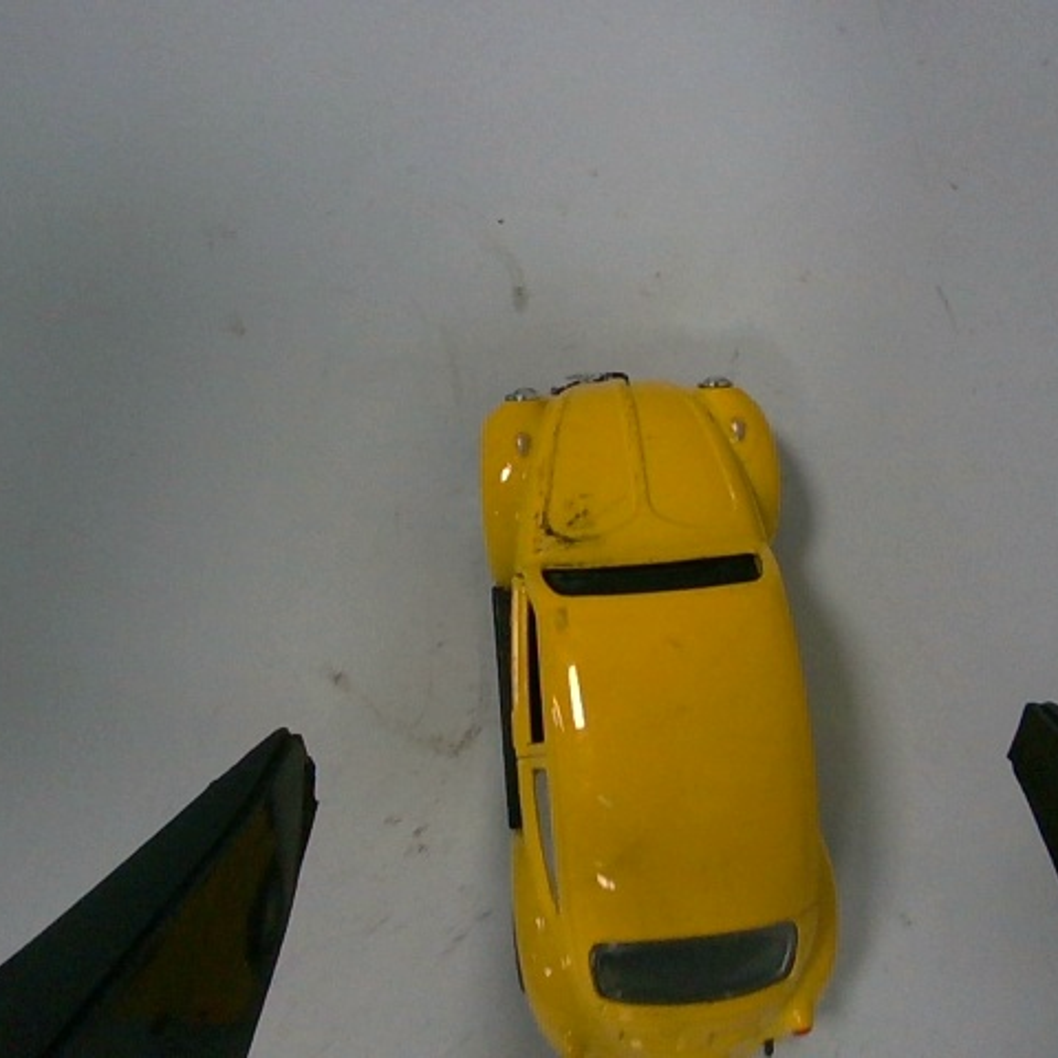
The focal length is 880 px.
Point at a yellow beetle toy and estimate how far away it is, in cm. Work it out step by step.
Pixel: (653, 730)
Edges: (504, 728), (807, 705)
Apparent size = √((807 - 504)² + (728 - 705)²) = 304 px
Actual size ≈ 4.1 cm
Distance = focal length × actual size / apparent size = 880 × 4.1 / 304 = 11.9 cm
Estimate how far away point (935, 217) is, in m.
0.172
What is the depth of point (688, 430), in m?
0.134
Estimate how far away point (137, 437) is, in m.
0.154
